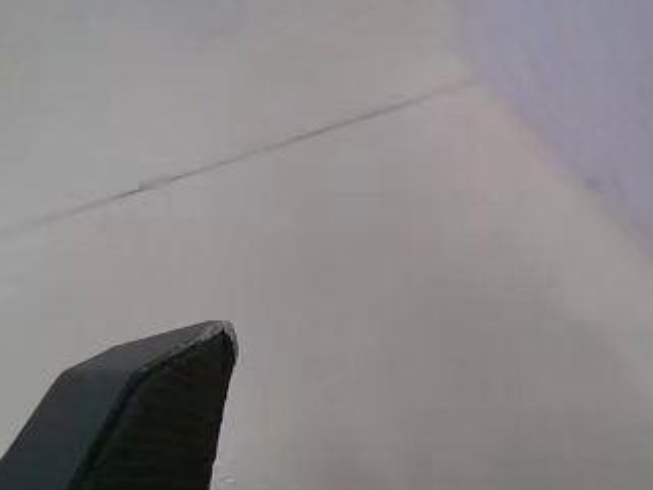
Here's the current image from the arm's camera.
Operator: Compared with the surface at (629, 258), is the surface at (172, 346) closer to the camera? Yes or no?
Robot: Yes.
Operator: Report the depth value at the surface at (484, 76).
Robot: I'd estimate 13.7 inches.
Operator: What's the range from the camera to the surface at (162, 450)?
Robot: Looks like 3.1 inches.
